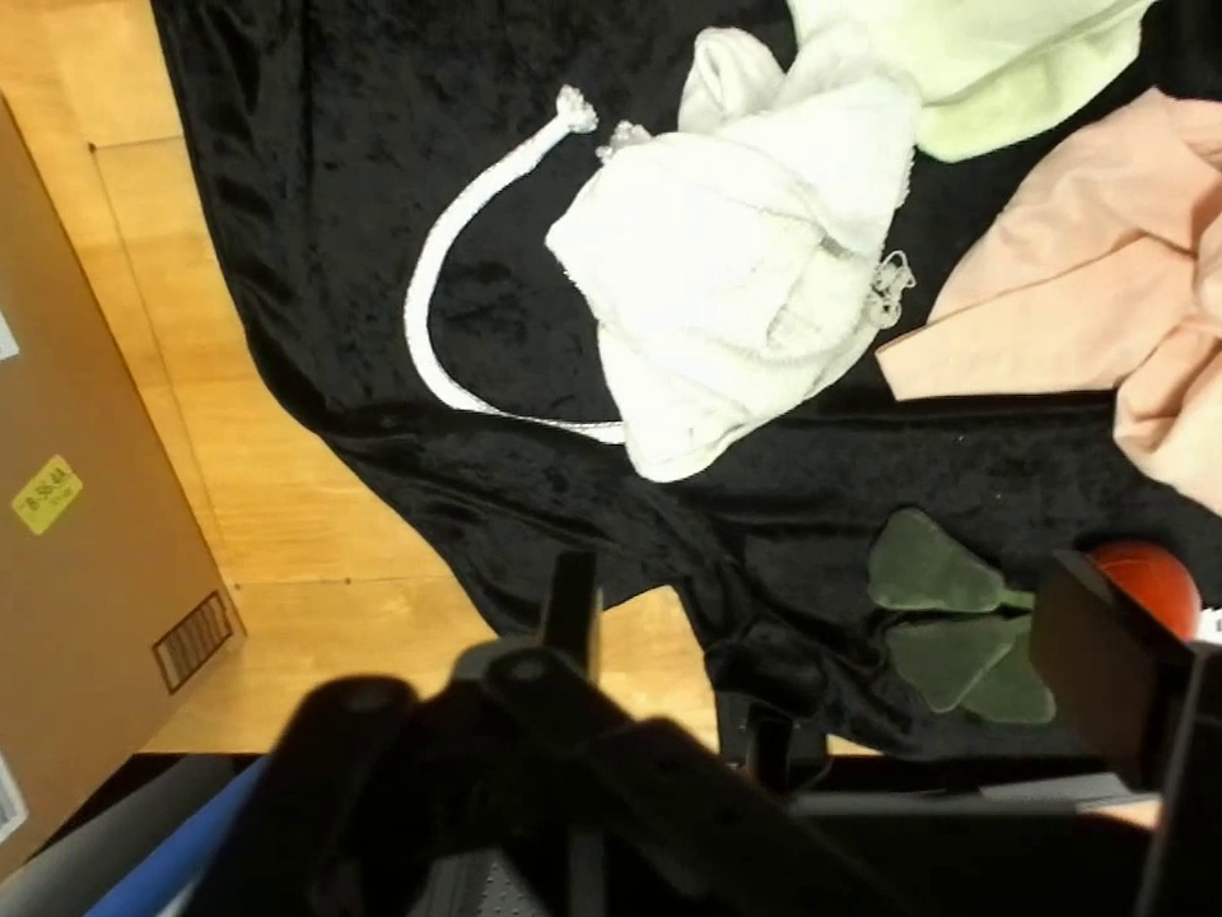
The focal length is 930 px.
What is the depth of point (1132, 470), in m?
0.55
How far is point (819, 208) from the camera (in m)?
0.46
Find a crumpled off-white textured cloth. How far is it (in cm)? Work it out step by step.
Pixel: (732, 274)
Opposite edges: (602, 369), (906, 72)
Apparent size = sqrt((906 - 602)^2 + (369 - 72)^2) = 425 px
Real size ≈ 22.4 cm
Distance = focal length * real size / apparent size = 930 * 22.4 / 425 = 49.0 cm
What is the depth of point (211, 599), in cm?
66.8
